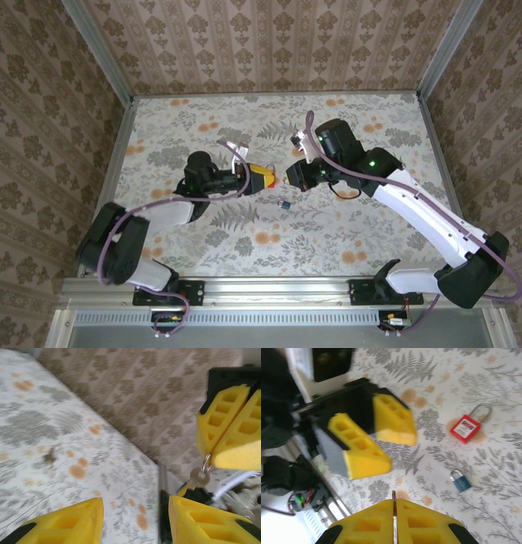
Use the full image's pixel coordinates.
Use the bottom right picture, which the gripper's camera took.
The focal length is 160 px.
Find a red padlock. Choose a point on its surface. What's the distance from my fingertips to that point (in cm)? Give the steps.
Where the fingertips would meet: pixel (394, 506), depth ≈ 9.3 cm
Red padlock: pixel (466, 427), depth ≈ 30.4 cm
Forward = object depth − fingertip depth = 30.4 − 9.3 = 21.1 cm
Right of the fingertips ≈ 14.0 cm
Down from the fingertips ≈ -7.1 cm
Distance = √(forward² + right² + down²) = √(21.1² + 14.0² + (-7.1)²) = 26.3 cm
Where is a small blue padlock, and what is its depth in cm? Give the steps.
Location: (460, 480)
Edge pixels: (453, 470), (465, 489)
Apparent span = √((465 − 453)² + (489 − 470)²) = 22 px
Physical span ≈ 4.2 cm
Depth = focal length × physical span / apparent span = 160 × 4.2 / 22 = 30.5 cm
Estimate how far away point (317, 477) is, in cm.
46.8
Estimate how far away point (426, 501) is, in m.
0.322
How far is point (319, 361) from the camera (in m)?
0.119
